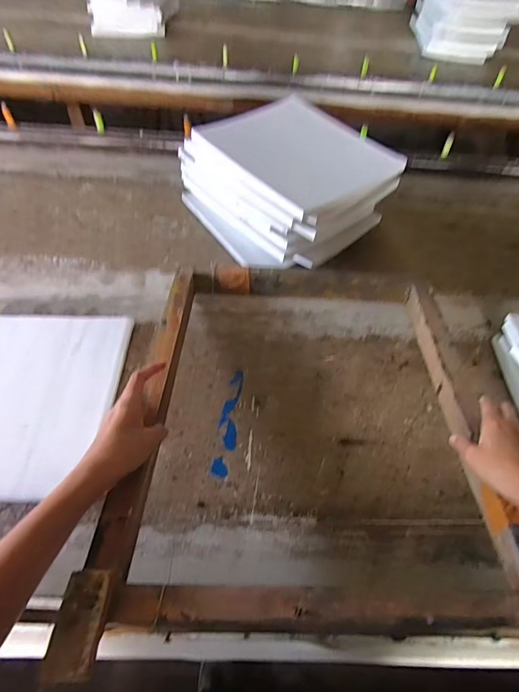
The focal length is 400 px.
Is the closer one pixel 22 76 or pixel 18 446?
pixel 18 446

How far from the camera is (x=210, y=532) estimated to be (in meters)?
0.439

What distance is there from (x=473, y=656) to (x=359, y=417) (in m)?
0.280

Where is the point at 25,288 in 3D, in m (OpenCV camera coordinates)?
(-0.375, -0.089, 0.674)

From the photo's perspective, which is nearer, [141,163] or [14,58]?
[141,163]

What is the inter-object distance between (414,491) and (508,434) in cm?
14.1

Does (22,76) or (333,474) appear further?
(22,76)

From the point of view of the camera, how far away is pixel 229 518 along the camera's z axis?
44.9 cm

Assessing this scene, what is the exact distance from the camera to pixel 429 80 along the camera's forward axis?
3.689 ft

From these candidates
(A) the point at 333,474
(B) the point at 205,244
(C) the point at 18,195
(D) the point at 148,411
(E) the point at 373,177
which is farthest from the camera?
(C) the point at 18,195

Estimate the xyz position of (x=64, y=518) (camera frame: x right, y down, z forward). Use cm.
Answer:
(-15.7, 14.1, 32.4)

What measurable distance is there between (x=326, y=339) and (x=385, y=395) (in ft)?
0.413

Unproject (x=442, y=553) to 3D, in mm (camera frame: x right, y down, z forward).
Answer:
(207, 235, 422)

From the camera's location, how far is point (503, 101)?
1.130 m

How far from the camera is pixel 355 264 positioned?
0.744 metres

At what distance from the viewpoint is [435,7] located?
133.0cm

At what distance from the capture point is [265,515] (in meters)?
0.450

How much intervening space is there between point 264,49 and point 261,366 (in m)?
1.238

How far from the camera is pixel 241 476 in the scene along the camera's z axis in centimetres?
48.0

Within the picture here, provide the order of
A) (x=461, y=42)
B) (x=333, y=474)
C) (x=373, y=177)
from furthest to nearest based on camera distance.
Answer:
1. (x=461, y=42)
2. (x=373, y=177)
3. (x=333, y=474)

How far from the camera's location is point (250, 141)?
0.659m

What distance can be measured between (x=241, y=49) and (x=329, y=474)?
4.643 ft

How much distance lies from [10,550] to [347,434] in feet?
1.227
